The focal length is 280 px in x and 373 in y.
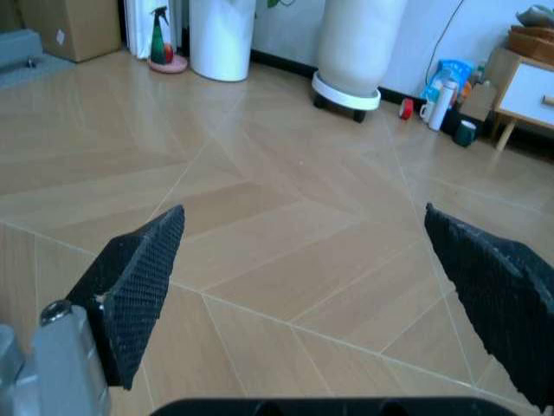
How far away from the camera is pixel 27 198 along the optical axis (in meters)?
0.74

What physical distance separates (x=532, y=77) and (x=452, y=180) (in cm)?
70.0

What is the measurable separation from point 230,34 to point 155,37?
0.41 meters

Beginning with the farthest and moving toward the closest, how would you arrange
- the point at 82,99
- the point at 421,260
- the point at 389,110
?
the point at 389,110 > the point at 82,99 > the point at 421,260

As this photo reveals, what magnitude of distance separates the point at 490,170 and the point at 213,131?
1.38 metres

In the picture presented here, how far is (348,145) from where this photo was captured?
133.1cm

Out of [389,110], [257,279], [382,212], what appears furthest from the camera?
[389,110]

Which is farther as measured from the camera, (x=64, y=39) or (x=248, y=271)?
(x=64, y=39)

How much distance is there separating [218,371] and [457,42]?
6.498 feet

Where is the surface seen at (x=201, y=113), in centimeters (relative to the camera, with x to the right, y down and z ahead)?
(-32.9, -32.6, 127.4)

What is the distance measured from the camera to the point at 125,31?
1688mm

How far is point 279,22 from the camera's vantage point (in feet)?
6.25

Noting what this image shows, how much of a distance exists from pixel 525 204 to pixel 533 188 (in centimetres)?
21.7

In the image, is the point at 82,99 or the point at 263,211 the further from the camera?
the point at 82,99

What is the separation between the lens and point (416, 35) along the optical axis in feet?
5.73

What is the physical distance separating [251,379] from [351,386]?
201mm

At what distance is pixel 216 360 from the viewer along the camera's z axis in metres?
0.55

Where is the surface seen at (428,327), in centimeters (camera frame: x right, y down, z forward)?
(38.5, 21.8, 69.7)

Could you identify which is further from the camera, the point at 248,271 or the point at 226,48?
the point at 226,48

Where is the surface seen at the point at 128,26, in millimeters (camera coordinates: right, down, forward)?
(-827, -782, 1591)

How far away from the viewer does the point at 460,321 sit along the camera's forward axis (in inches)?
28.59

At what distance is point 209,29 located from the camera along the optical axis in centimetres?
150.0

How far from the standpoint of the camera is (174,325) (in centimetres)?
58.0
